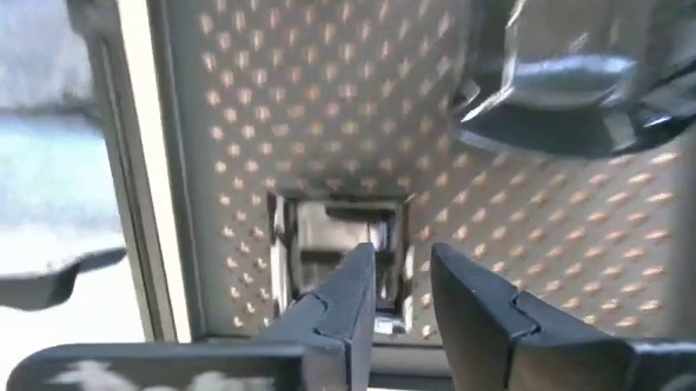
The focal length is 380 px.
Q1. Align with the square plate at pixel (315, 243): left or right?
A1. Left, I think.

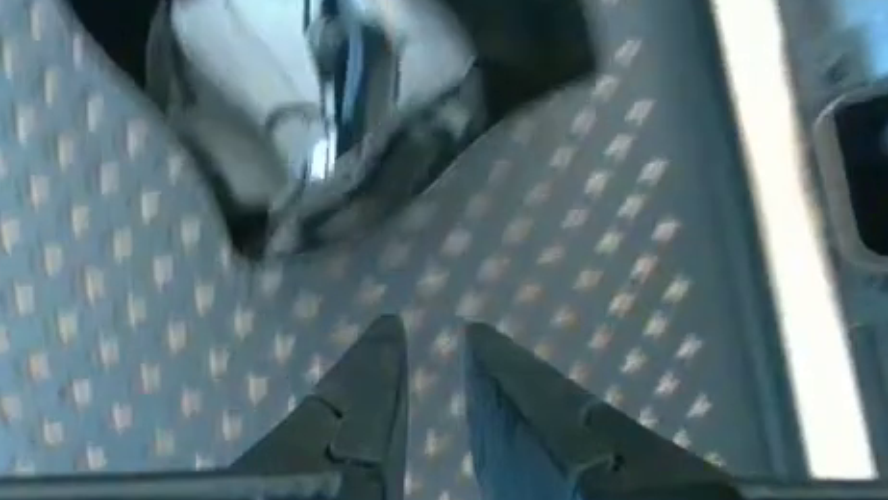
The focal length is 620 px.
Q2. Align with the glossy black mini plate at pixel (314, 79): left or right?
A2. Left, I think.

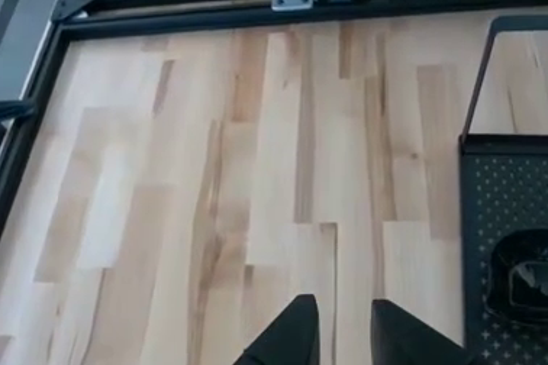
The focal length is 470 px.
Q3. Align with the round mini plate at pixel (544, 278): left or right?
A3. Right, I think.

